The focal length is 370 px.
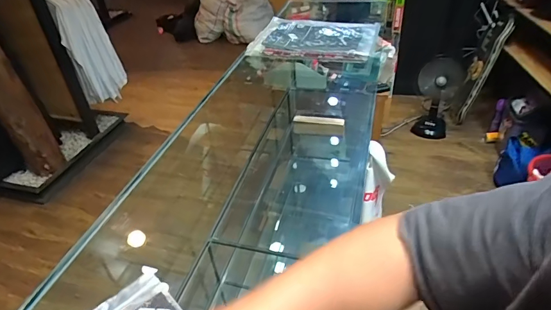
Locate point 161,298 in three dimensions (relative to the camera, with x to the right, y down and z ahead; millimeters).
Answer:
(-140, 177, 452)

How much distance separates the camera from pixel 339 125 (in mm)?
701

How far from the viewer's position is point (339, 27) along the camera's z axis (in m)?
1.145

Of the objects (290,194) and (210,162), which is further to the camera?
(210,162)

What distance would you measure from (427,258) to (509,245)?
7.2cm

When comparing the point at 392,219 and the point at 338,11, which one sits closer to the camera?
the point at 392,219

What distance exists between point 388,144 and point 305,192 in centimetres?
123.8

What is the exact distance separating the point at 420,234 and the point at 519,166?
7.632 ft

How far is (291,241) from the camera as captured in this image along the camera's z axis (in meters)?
1.984

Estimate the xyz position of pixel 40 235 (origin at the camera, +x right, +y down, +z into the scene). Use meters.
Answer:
(-1.495, 0.514, 2.322)

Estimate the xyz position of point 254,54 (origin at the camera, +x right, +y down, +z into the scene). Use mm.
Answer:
(-62, -298, 1075)

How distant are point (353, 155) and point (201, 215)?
1066 mm

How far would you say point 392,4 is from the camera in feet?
7.927

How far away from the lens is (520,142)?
227.7cm

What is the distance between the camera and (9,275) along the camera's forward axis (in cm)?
204.1

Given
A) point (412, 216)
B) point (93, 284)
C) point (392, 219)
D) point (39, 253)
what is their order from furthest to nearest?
1. point (39, 253)
2. point (93, 284)
3. point (392, 219)
4. point (412, 216)

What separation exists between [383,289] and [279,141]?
4.650ft

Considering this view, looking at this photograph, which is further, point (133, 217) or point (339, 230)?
point (133, 217)

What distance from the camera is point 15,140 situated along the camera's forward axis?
7.960 feet

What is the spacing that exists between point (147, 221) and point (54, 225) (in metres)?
0.625

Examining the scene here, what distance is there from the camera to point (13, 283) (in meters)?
1.981

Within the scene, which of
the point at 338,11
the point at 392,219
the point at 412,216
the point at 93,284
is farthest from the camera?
the point at 93,284

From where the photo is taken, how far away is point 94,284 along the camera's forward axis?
193.5 centimetres
